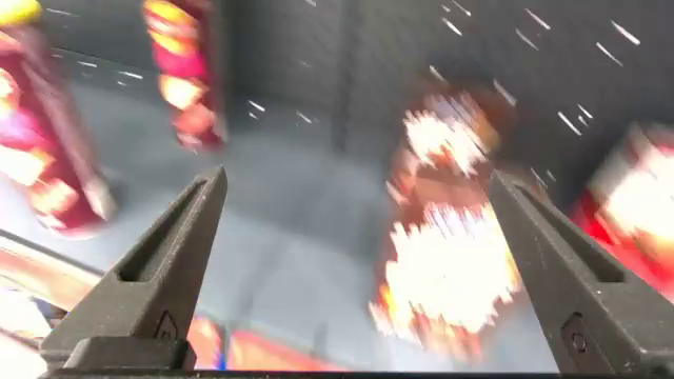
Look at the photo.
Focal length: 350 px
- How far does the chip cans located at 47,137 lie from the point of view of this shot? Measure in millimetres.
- ~266 millimeters.
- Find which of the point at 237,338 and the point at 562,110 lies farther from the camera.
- The point at 562,110.
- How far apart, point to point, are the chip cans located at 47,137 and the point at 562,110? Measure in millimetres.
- ~469 millimeters.
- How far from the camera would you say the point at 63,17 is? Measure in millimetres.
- ~475 millimeters.
